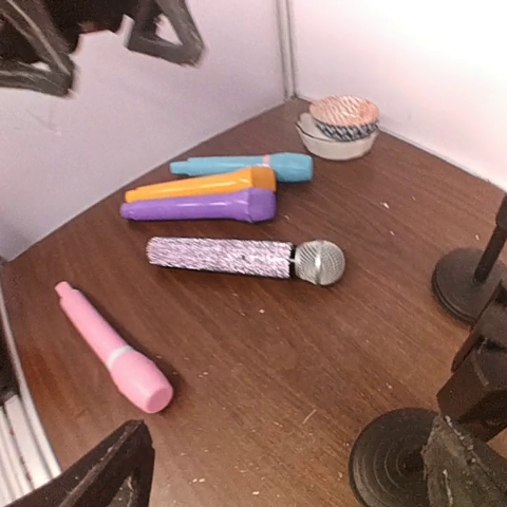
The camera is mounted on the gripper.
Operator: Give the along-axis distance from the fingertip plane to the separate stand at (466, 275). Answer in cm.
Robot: 27.8
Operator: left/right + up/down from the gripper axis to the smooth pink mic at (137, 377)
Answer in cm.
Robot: left: 13.9, then down: 14.5
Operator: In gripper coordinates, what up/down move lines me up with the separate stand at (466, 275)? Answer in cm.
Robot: down: 9.3
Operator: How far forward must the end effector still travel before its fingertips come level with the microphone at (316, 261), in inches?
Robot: 11.1
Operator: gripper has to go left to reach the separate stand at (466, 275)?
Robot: No
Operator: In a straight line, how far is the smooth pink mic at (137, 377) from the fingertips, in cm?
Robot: 26.3
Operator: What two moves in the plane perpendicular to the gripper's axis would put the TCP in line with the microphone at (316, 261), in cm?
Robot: right: 3.3, then down: 7.6
